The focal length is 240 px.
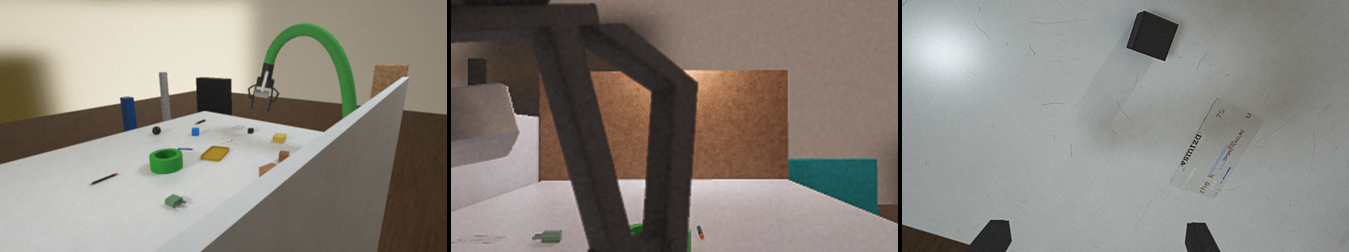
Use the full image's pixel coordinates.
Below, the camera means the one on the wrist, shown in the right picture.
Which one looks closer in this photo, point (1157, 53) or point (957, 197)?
point (1157, 53)

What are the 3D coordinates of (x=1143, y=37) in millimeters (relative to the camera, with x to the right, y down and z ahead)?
(11, -55, 153)

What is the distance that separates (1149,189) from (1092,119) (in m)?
0.085

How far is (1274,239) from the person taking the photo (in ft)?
0.904

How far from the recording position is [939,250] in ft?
2.977

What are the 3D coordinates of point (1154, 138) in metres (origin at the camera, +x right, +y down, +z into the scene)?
(0.024, 0.011, 0.206)

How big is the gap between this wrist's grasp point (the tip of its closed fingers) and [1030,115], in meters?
0.109

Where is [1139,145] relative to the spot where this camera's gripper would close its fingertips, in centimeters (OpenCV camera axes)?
(2.3, -3.0, 9.7)

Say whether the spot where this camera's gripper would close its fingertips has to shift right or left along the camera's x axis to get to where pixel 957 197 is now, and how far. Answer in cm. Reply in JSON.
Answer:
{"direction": "left", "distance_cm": 12.1}

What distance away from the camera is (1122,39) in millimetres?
174

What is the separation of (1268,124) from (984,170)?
0.796 ft

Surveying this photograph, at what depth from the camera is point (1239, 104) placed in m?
0.208

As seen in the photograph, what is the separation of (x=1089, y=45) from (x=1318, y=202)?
29.0cm

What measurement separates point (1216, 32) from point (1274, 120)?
0.099m

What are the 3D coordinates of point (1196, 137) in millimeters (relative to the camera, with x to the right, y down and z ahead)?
(62, 10, 211)

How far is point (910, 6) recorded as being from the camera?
5.78 inches

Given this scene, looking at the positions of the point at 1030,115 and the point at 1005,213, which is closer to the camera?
the point at 1030,115

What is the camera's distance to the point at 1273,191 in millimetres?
250

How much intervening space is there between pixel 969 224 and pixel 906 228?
95.0cm

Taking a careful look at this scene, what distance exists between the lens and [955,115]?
17.3 cm

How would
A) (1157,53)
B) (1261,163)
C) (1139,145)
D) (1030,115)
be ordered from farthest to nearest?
1. (1261,163)
2. (1139,145)
3. (1030,115)
4. (1157,53)

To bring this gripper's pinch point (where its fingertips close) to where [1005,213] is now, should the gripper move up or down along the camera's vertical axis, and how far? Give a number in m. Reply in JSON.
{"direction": "down", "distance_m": 0.027}

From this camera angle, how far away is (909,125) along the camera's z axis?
0.557 ft

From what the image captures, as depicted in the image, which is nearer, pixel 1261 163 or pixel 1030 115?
pixel 1030 115

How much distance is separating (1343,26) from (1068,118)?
234mm

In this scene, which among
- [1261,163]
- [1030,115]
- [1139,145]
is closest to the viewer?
[1030,115]

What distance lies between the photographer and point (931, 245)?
0.894 metres
